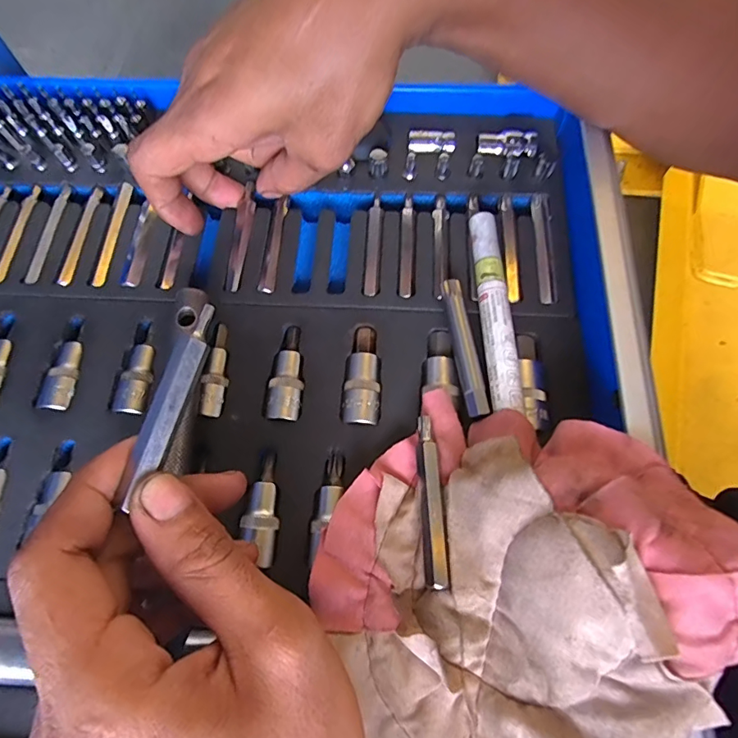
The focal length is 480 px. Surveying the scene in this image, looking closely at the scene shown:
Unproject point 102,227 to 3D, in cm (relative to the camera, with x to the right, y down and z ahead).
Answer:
(-16.0, -8.5, 28.6)

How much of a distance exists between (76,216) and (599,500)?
32.1 cm

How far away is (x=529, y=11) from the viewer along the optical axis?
20.6 cm

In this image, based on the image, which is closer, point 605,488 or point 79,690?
point 79,690

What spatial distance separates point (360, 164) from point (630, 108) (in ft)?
0.49

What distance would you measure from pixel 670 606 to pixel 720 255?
796mm

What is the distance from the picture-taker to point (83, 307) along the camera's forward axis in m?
0.27

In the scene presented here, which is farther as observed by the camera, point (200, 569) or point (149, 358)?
point (149, 358)

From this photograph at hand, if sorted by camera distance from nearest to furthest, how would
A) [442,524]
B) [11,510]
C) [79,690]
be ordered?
[79,690] < [442,524] < [11,510]

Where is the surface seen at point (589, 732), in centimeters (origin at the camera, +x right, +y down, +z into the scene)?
(7.6, 12.5, 16.3)

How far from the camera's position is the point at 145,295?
0.27 m

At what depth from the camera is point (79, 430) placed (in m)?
0.24

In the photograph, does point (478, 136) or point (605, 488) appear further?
point (478, 136)

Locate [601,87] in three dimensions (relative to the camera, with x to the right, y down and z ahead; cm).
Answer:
(11.2, -13.5, 22.9)

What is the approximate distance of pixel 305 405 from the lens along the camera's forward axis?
243 millimetres

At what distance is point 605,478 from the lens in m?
0.18

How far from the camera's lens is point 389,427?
237 mm

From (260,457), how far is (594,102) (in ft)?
0.80

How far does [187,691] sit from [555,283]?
0.24 m

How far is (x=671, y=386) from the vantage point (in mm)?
707

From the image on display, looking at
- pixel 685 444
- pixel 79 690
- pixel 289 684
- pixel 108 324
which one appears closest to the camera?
pixel 79 690

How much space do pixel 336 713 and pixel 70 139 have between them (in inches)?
13.42

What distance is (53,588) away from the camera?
0.414 ft
